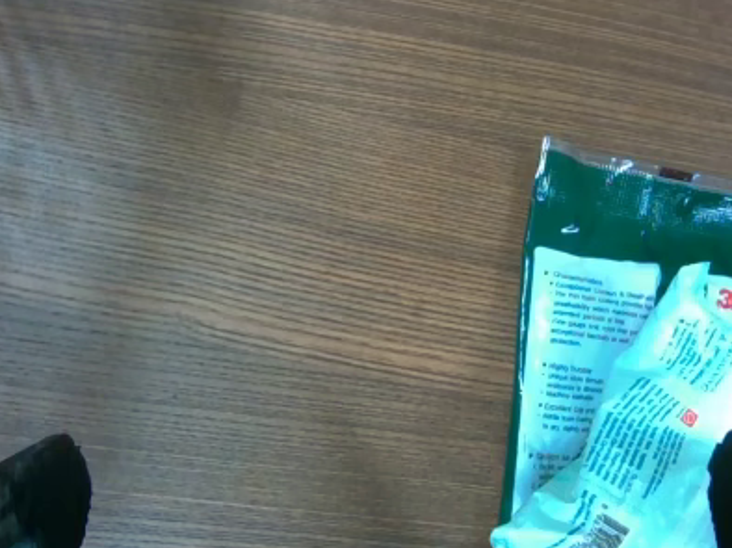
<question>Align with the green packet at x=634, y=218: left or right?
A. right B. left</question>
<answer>A</answer>
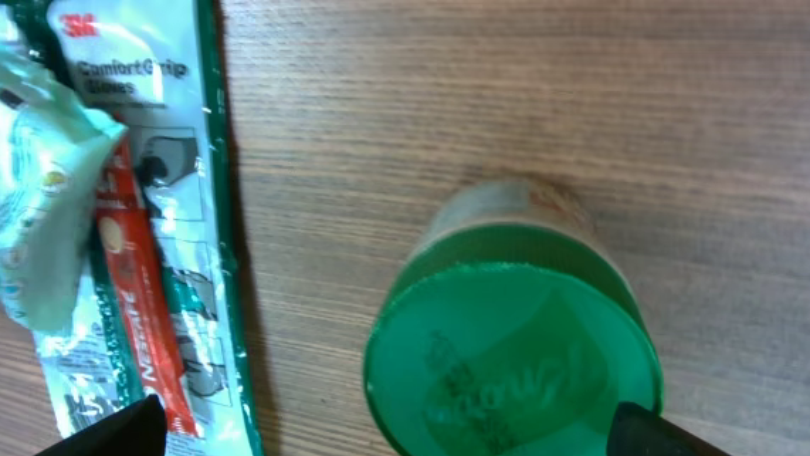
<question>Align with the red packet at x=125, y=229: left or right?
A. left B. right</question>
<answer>A</answer>
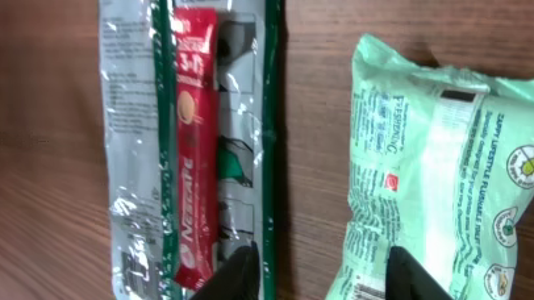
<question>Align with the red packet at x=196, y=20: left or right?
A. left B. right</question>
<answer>A</answer>
